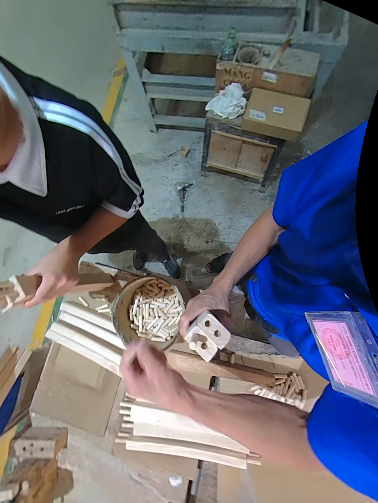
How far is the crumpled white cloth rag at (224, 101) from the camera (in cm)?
105.6
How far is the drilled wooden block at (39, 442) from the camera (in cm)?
62.8
